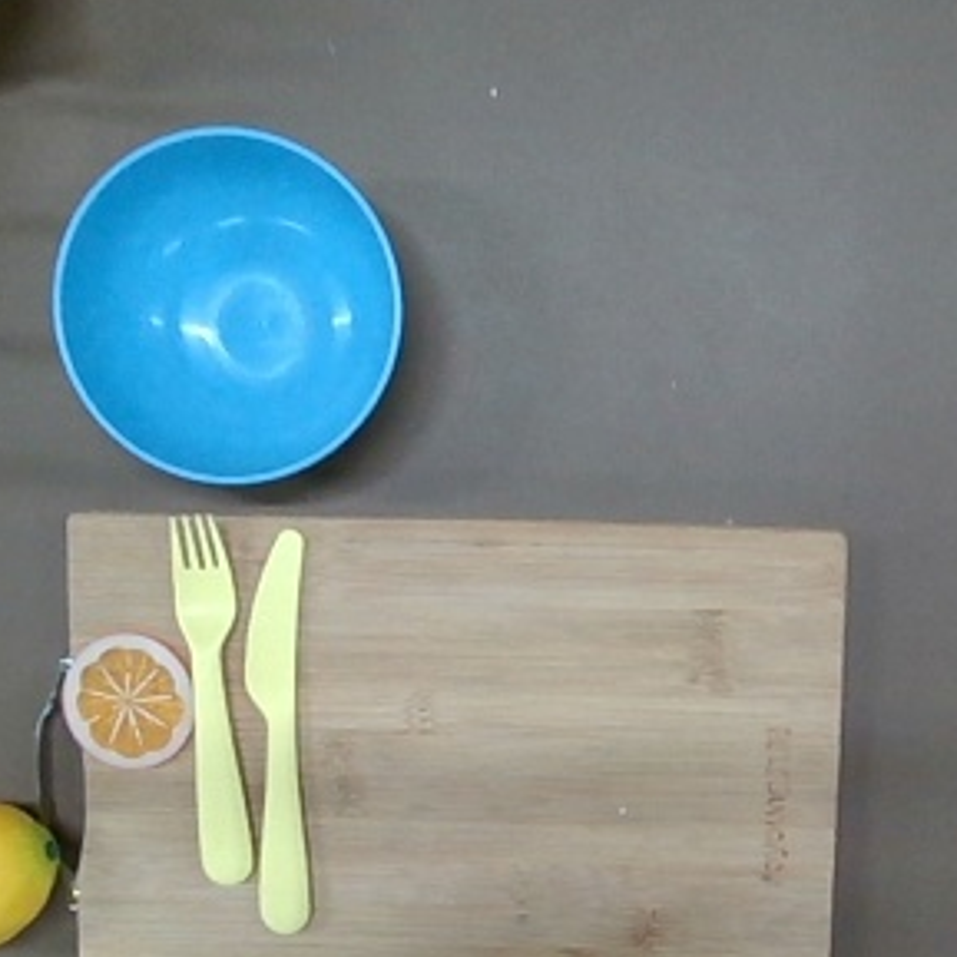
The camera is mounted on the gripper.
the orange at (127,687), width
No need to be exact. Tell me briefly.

Looks like 2 inches.

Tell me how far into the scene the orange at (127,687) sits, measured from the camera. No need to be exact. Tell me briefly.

Approximately 21 inches.

